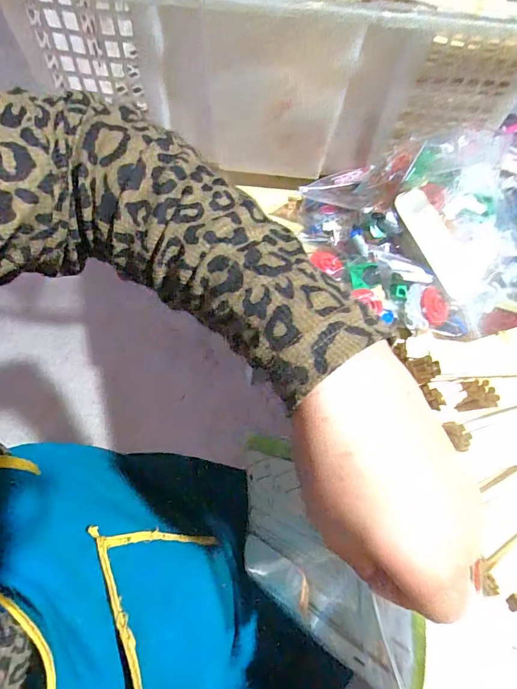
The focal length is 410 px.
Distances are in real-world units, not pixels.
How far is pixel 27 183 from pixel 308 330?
15.4cm

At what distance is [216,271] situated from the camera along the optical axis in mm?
185

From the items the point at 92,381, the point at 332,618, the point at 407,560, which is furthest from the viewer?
the point at 92,381

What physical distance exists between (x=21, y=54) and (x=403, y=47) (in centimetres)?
31.9

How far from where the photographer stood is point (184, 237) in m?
0.195

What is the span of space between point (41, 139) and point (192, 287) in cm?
10.6

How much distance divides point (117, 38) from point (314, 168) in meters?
0.219

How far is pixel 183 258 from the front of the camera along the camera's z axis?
0.194 meters

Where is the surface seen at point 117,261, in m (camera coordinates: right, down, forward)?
(-0.078, -0.046, 0.223)

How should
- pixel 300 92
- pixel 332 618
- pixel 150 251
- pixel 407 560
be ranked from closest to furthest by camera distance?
pixel 407 560 < pixel 150 251 < pixel 332 618 < pixel 300 92

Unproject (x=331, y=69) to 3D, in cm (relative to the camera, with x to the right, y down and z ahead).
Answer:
(6.3, -23.7, 34.9)

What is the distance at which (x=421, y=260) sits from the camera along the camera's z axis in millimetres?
354

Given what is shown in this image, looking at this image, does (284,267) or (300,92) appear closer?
(284,267)

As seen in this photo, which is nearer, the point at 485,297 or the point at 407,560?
the point at 407,560

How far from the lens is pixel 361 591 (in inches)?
10.82

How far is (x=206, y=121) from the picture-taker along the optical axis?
1.343 ft

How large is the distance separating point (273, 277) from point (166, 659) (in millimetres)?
356

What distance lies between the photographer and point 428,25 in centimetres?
31.2

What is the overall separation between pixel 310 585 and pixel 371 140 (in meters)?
0.416

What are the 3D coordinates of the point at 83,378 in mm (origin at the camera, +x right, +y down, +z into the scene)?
(-537, 104, 1246)

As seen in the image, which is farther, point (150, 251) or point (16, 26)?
point (16, 26)

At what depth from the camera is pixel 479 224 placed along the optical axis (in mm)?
352

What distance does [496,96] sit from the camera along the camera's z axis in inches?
14.44
